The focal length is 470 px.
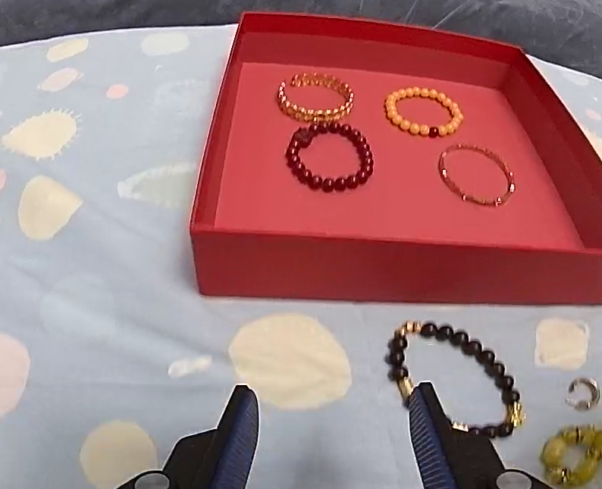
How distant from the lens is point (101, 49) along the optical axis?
1.254 feet

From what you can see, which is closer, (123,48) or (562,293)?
(562,293)

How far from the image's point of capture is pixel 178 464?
0.275 feet

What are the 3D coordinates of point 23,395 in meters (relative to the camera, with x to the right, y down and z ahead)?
(-0.128, 0.066, 0.178)

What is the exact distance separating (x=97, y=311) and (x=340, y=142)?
18.7 cm

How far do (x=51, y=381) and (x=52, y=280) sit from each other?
5.7 cm

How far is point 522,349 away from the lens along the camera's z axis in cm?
21.4

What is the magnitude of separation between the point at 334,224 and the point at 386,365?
88mm

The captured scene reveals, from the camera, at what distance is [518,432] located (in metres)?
0.18

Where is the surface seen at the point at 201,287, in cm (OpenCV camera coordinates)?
(-4.6, 2.0, 21.3)

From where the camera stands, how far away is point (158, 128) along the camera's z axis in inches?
12.05

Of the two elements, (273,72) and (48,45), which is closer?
(273,72)

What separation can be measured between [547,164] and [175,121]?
0.891 feet

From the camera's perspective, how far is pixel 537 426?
0.19 m

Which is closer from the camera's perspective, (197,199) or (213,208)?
(197,199)

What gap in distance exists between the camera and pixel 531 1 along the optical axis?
79.1 cm

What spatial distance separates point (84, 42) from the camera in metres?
0.39

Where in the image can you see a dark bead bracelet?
(455, 379)

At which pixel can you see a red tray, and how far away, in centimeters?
(407, 274), 20.6 centimeters
